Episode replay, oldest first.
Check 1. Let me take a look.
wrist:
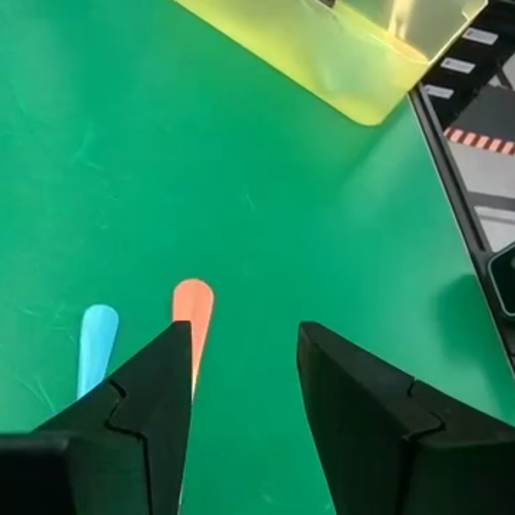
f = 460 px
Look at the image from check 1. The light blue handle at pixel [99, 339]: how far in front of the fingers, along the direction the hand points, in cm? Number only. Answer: 10.2
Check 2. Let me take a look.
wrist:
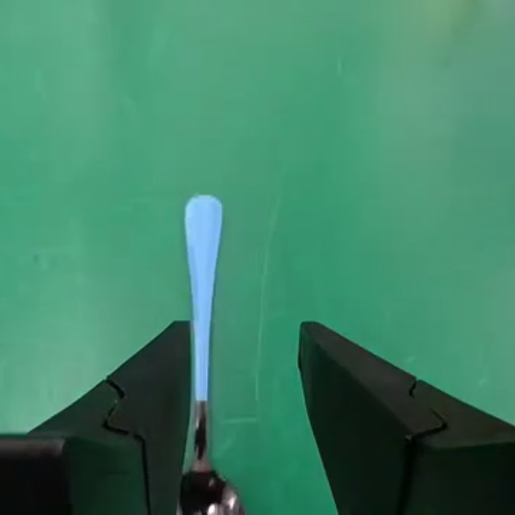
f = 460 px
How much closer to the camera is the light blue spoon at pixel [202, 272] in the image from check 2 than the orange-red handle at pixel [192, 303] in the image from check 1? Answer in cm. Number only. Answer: 4.3
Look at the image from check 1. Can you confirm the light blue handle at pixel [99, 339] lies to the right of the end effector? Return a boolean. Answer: False
